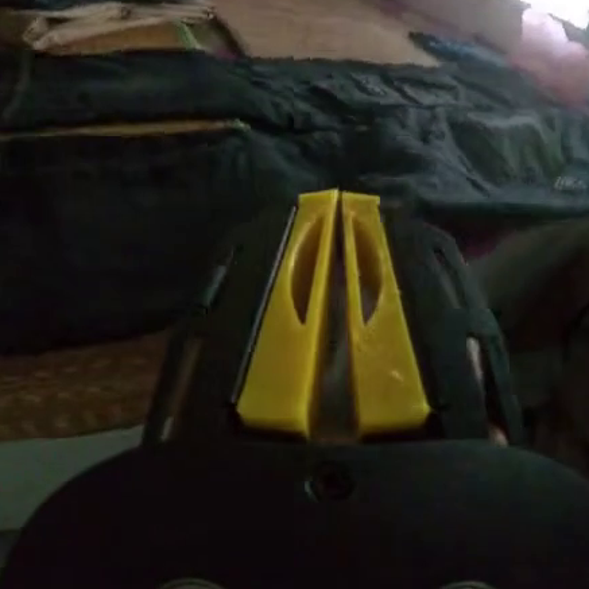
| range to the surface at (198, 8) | 56.0 cm. |
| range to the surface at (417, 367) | 7.3 cm. |
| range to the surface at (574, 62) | 100.6 cm. |
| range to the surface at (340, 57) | 62.6 cm. |
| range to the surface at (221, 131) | 33.9 cm. |
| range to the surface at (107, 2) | 41.8 cm. |
